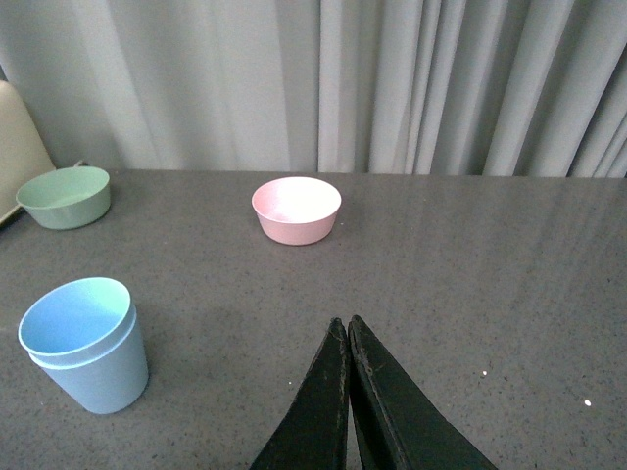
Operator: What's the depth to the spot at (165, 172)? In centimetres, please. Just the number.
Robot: 70.5
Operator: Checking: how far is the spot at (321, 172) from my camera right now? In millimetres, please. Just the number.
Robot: 701
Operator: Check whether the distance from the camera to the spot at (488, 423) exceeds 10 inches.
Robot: Yes
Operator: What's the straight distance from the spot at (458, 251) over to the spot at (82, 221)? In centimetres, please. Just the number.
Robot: 52.7
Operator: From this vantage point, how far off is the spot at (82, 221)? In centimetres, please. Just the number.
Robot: 55.6
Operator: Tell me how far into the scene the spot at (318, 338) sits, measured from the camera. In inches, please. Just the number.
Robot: 15.5
